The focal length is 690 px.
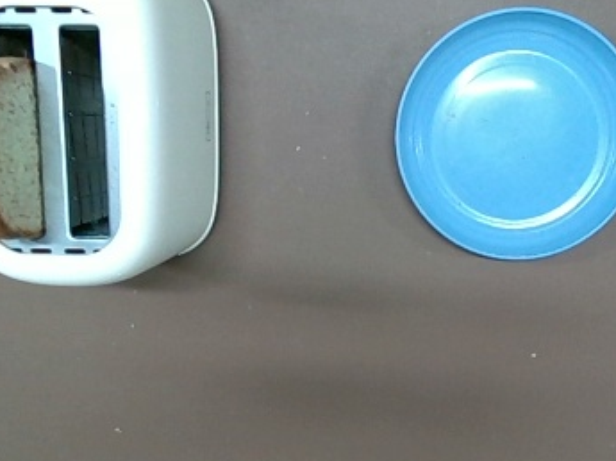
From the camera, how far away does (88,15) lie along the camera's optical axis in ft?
1.400

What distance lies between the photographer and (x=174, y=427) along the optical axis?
0.632 metres

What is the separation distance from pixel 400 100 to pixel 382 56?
0.127 feet

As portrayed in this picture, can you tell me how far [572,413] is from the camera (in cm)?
58.8

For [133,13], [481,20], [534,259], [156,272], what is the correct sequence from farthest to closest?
1. [156,272]
2. [534,259]
3. [481,20]
4. [133,13]

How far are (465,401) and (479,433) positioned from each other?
0.108 ft

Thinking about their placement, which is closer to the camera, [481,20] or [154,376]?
[481,20]

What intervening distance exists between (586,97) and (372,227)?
20.3cm

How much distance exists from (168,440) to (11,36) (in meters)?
0.365

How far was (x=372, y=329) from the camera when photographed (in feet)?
1.960

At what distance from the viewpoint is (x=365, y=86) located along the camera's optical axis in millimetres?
569

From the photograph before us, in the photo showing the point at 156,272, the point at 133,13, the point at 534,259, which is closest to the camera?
the point at 133,13

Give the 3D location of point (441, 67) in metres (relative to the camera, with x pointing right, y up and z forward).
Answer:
(0.107, 0.129, 0.545)

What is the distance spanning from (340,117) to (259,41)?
0.089 m

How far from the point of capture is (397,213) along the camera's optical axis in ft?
1.905

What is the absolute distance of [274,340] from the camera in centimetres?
60.9

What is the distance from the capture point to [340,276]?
0.594m

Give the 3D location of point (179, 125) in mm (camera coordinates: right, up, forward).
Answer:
(-84, 69, 473)

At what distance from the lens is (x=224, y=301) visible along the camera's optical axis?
1.998ft

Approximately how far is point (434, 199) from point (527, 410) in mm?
207

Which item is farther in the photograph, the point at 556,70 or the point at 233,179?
the point at 233,179

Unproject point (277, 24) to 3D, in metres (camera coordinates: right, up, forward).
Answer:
(-0.023, 0.167, 0.570)
